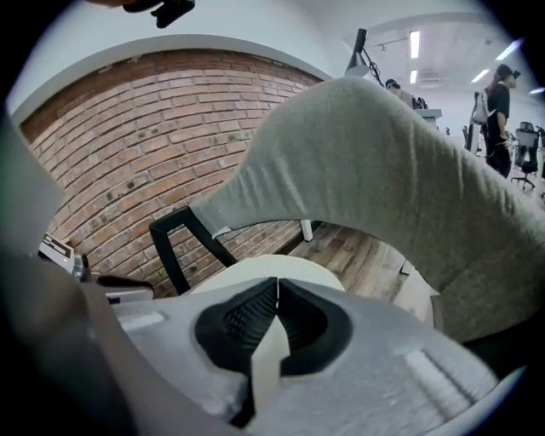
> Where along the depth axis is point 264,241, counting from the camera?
It's about 0.810 m away.
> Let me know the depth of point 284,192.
Around 0.279 m.
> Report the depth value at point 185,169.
That's 0.480 m.
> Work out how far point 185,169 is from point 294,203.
approx 0.511 m
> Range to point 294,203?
Around 0.276 m.
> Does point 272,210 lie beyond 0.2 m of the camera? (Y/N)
Y
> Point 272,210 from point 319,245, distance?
roughly 0.753 m
